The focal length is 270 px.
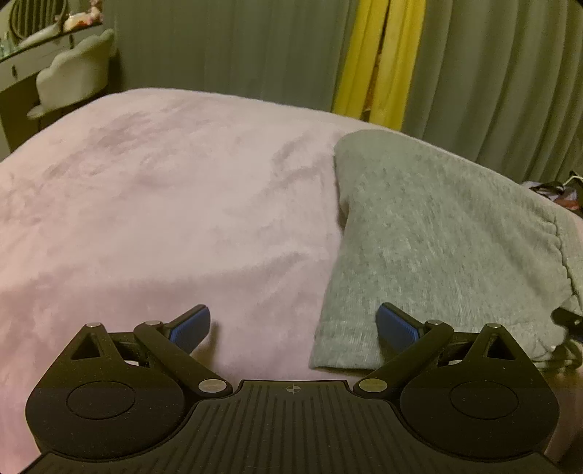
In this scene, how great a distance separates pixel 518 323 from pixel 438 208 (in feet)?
0.372

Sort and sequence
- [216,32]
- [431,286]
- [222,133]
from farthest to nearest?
[216,32] > [222,133] > [431,286]

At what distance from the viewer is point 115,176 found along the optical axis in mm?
272

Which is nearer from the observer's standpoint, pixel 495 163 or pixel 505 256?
pixel 505 256

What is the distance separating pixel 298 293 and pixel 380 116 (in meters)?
1.020

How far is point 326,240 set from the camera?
0.240 meters

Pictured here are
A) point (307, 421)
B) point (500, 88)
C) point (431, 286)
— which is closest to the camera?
point (307, 421)

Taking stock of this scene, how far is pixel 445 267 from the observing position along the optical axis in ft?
0.565

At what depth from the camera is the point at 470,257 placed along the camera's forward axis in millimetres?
177

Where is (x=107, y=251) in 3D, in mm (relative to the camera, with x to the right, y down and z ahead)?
(-165, 3, 202)

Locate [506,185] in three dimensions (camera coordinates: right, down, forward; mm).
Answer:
(227, -67, 224)

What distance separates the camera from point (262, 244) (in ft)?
0.748

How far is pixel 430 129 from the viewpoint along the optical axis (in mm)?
1001

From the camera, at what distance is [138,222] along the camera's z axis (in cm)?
22.8

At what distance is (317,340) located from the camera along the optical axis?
0.168 metres

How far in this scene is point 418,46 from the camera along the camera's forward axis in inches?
29.87

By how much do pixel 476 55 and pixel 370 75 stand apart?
483 mm

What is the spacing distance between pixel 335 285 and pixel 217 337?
8.6cm

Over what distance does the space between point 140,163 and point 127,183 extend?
0.141 feet

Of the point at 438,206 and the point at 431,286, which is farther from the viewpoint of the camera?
the point at 438,206

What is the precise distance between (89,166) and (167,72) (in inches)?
46.62

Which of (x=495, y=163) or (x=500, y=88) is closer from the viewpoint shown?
(x=500, y=88)

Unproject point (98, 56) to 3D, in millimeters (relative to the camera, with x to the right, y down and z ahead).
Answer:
(-983, -960, 845)
